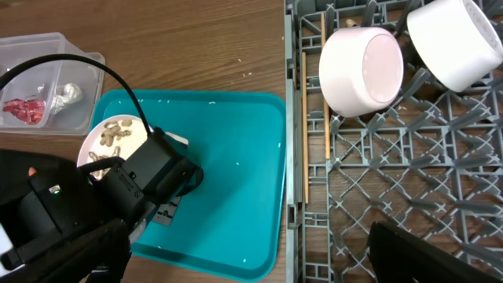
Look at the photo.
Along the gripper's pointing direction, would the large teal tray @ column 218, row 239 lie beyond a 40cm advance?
no
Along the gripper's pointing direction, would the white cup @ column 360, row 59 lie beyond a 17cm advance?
yes
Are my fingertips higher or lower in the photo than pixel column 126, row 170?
lower
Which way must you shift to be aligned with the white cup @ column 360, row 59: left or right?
right
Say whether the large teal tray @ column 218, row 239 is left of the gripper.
yes
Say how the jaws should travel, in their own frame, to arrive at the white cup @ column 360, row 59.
right: 12.3cm; up: 3.5cm; forward: 22.7cm
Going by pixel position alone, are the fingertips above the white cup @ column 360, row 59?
no
